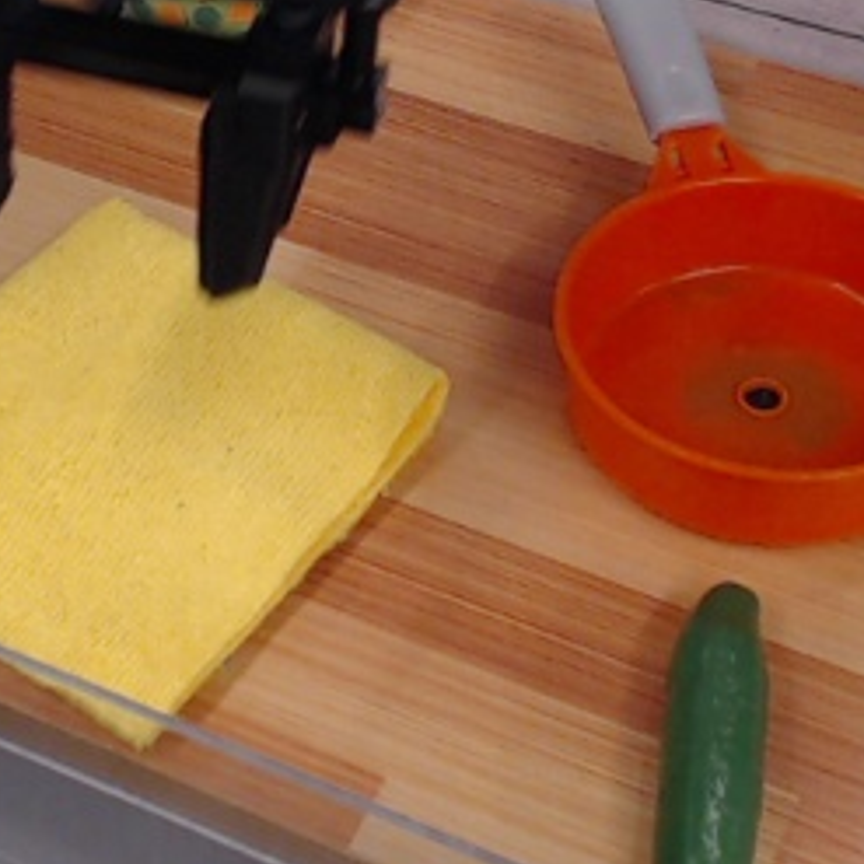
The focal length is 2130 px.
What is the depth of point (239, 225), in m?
0.372
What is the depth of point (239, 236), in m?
0.374
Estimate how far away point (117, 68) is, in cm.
37.0
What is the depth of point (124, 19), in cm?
37.1
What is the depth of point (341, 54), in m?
0.360
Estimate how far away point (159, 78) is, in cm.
36.9
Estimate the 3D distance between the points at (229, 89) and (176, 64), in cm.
1.6
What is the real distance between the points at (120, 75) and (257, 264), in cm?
4.1
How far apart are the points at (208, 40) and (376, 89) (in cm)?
3.1
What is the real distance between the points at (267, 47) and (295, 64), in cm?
0.6
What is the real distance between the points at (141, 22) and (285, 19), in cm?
2.7
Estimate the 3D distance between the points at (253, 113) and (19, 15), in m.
0.047
